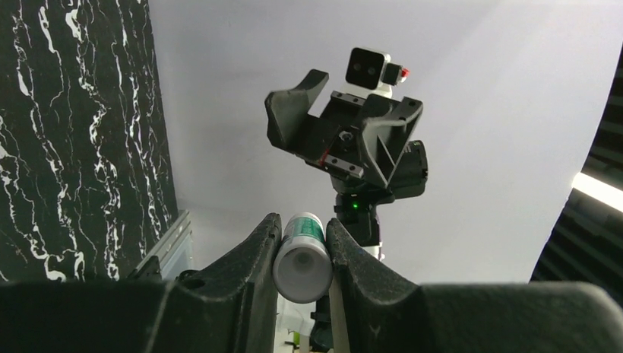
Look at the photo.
Along the optical axis, the point at (621, 176) is offset behind the point at (470, 208) by 1310 mm.
Measured in 3D, the distance from the point at (440, 24) to the point at (343, 64) is 211 mm.
The point at (250, 58) has a depth from the camera of 720 mm.
The camera is separated from the point at (440, 24) by 670 mm.
Between the point at (88, 53) and the point at (295, 66), the lens is nearest to the point at (88, 53).
From the point at (250, 58) to the point at (88, 53) it is 323 mm.
The point at (343, 64) has a depth from the camera of 718 mm.
As the crow flies, the point at (621, 176) to the point at (470, 208) is 2077 mm.
